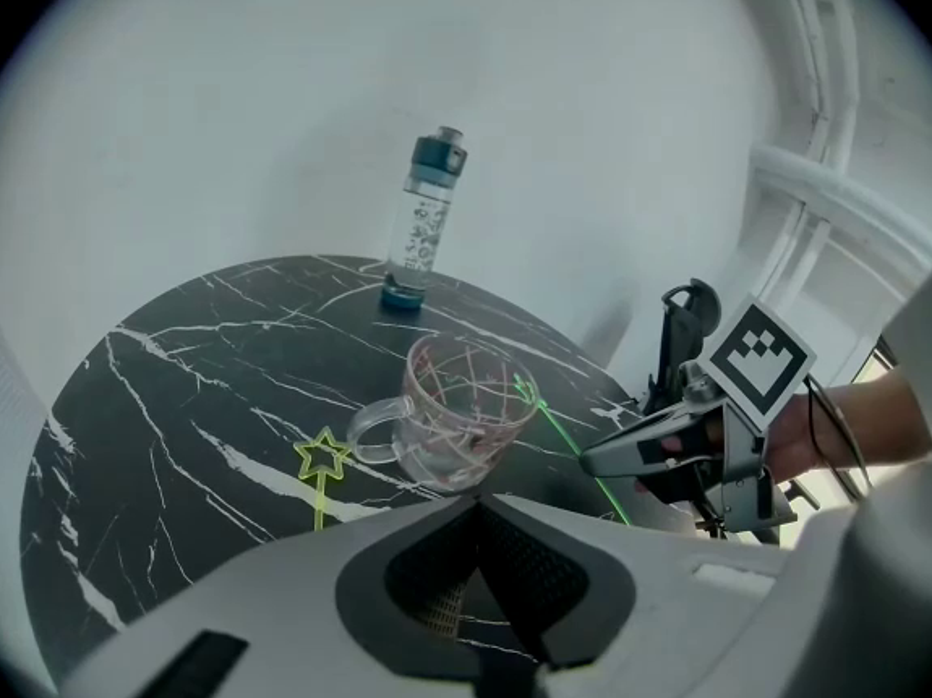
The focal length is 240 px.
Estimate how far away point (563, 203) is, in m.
0.671
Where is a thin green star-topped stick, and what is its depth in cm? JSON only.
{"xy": [524, 387], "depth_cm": 18.2}
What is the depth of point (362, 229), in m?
0.517
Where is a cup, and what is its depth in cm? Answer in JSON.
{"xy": [467, 399], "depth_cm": 22.7}
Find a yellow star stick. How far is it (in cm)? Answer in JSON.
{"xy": [326, 442], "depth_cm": 16.7}
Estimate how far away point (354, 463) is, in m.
0.165
